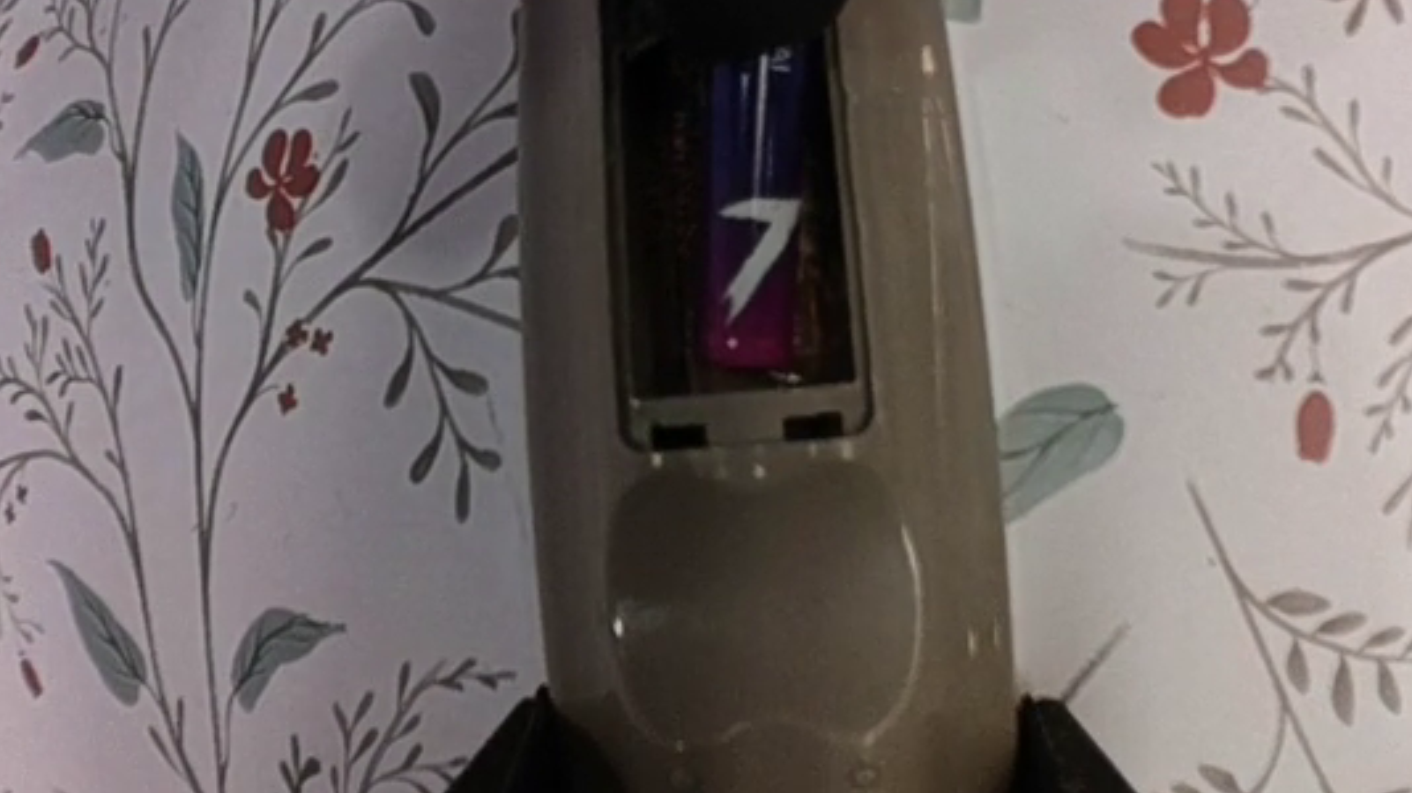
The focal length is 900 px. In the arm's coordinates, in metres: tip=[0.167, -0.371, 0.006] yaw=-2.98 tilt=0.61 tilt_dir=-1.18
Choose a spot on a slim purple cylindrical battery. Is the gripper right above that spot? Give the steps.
Slim purple cylindrical battery: pixel (754, 199)
Where the gripper would land: (790, 743)
Error right in the picture: about -0.001 m
Error up in the picture: about 0.058 m
Picture right, in the arm's axes = (cos(yaw), sin(yaw)) = (cos(-2.98), sin(-2.98)) = (-0.987, -0.161)
Picture up, in the arm's axes = (-sin(yaw), cos(yaw)) = (0.161, -0.987)
Move = error right * picture right + error up * picture up = -0.001 * (-0.987, -0.161) + 0.058 * (0.161, -0.987) = (0.010, -0.057) m
New position = tip + move = (0.167, -0.371) + (0.010, -0.057) = (0.177, -0.428) m
Distance to move = sqrt(0.010^2 + (-0.057)^2) = 0.058 m
Lined up (within 0.02 m)? 0.058 >= 0.02, so no
